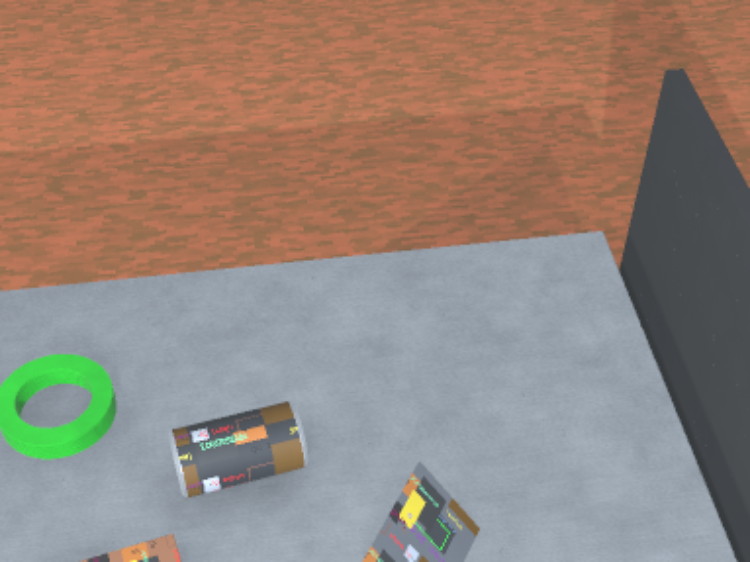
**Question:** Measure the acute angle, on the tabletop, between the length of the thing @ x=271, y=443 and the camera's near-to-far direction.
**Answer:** ~73°

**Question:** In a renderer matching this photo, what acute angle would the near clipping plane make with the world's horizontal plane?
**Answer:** ~45°

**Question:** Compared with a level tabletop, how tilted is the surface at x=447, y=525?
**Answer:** ~47°

